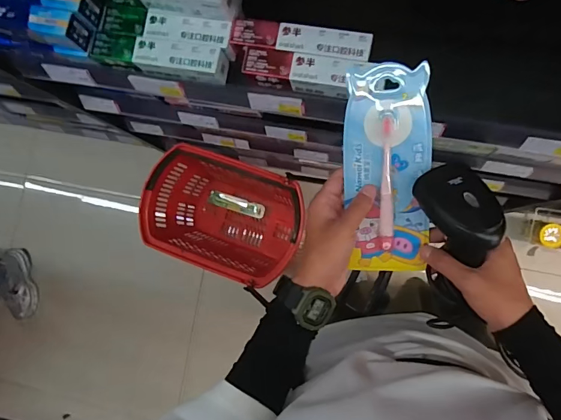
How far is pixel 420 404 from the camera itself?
1.123 ft

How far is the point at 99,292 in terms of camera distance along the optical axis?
177.6 cm

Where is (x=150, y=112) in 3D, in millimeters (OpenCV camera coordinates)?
(-302, -229, 955)

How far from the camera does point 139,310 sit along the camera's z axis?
181.0cm

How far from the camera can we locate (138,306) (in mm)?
1813

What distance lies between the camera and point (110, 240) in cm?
186.6

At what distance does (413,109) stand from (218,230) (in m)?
1.12

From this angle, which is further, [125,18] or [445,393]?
[125,18]

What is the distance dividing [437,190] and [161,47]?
1.703 ft

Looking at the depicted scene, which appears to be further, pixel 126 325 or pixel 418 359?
pixel 126 325

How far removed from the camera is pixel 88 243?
5.954 feet

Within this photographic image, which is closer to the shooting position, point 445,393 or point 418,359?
point 445,393

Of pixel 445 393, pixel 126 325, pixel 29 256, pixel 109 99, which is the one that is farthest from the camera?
pixel 126 325

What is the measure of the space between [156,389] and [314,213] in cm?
160.5

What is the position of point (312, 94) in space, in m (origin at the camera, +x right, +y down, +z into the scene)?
(0.054, -0.194, 0.677)

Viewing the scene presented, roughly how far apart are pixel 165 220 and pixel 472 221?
106.2 cm

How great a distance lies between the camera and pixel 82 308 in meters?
1.71

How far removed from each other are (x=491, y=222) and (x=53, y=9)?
0.70 metres

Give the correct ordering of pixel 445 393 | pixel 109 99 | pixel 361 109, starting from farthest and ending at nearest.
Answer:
1. pixel 109 99
2. pixel 361 109
3. pixel 445 393

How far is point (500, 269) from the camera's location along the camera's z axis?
14.80 inches

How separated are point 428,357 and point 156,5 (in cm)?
66.7

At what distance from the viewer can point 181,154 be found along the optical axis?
4.154ft

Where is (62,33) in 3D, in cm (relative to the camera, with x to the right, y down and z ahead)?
(-34.2, -27.7, 64.5)
